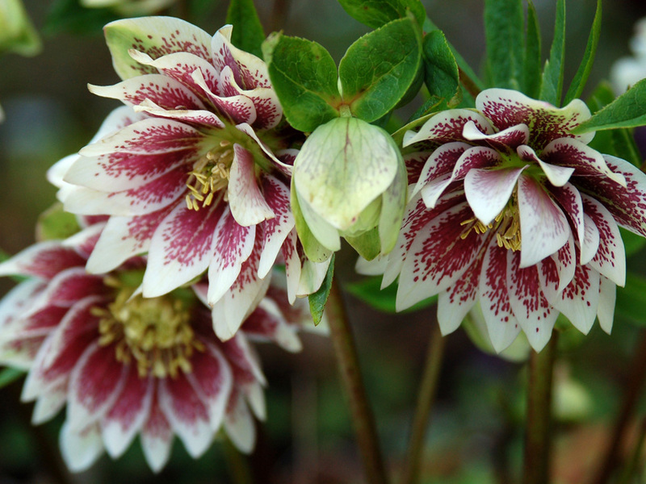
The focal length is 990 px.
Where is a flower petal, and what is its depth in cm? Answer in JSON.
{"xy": [533, 115], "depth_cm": 17.7}
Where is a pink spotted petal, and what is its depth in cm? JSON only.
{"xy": [148, 139], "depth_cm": 19.1}
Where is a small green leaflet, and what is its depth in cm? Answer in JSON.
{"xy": [321, 294], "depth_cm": 17.9}
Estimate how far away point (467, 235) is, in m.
0.20
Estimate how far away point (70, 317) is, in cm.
24.2
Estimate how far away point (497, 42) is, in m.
0.22
